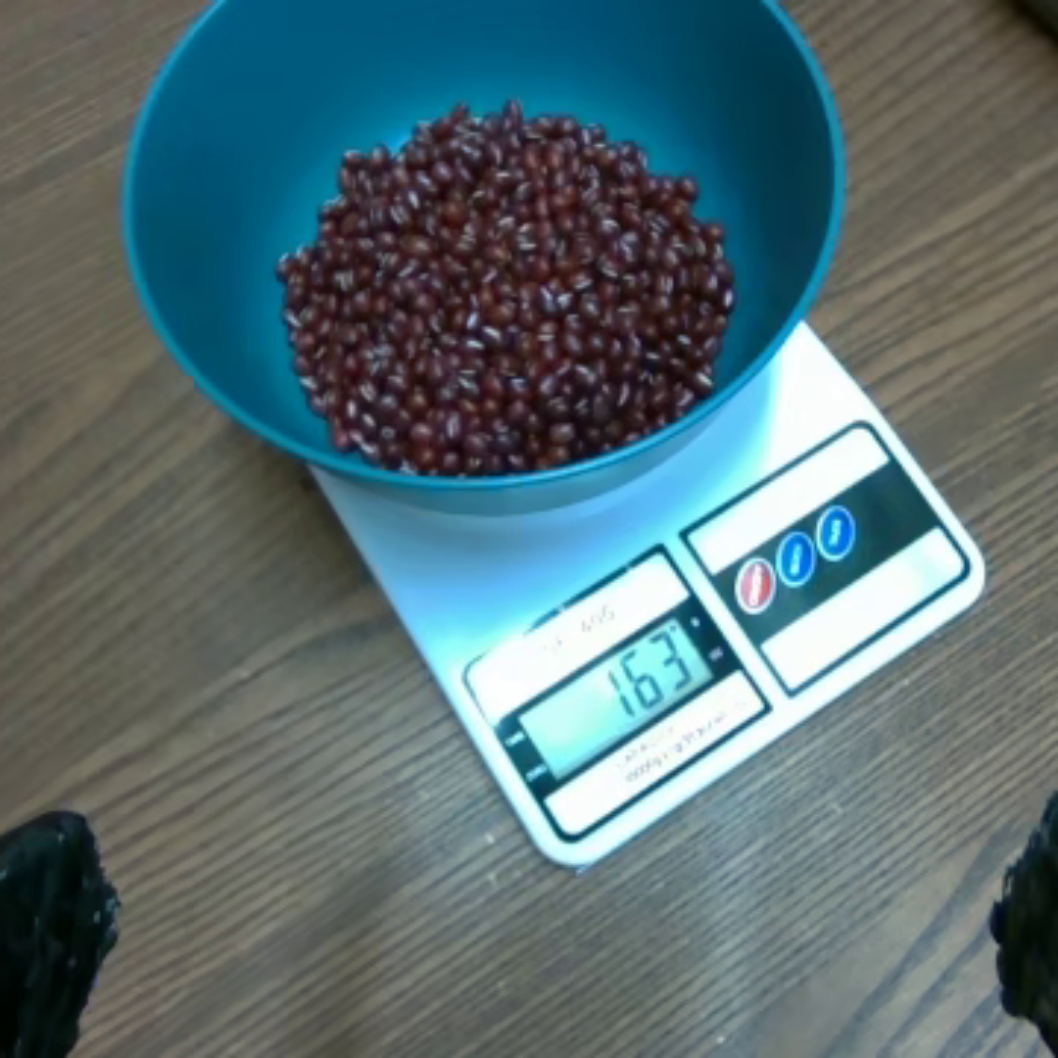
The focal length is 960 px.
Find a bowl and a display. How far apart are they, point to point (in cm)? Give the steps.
Bowl: at (298, 83), depth ≈ 26.4 cm
Display: at (659, 671), depth ≈ 26.6 cm
Difference across the image ≈ 19.2 cm
Depth difference = 26.6 - 26.4 = 0.2 cm
Total distance = √(difference across the image² + depth difference²) = √(19.2² + 0.2²) = 19.2 cm
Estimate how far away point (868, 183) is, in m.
0.340
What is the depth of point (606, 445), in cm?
25.3
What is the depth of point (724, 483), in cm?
28.0
